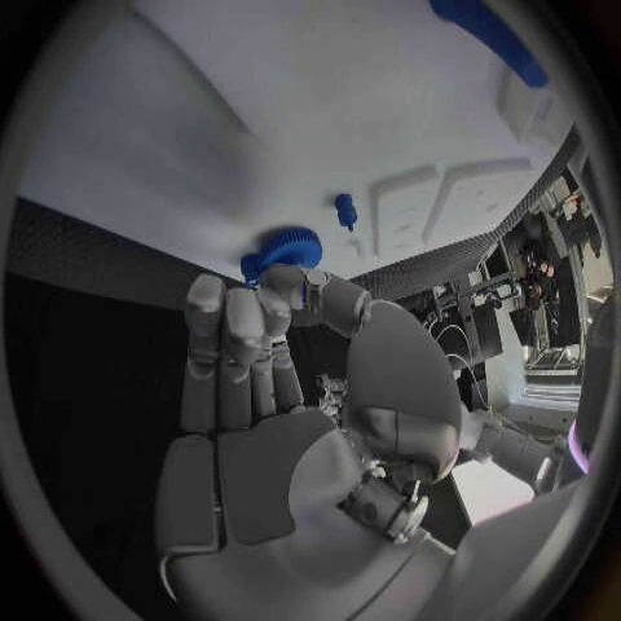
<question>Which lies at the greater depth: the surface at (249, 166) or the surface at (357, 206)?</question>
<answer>surface at (357, 206)</answer>
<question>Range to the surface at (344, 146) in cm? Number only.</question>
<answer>7.7</answer>
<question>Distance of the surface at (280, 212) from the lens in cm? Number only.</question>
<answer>11.7</answer>
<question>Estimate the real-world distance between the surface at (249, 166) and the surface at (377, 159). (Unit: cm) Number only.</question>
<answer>7.5</answer>
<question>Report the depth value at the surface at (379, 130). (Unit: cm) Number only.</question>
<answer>6.8</answer>
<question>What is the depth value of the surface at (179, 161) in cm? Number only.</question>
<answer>6.0</answer>
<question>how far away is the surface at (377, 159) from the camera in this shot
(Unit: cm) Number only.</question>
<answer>8.6</answer>
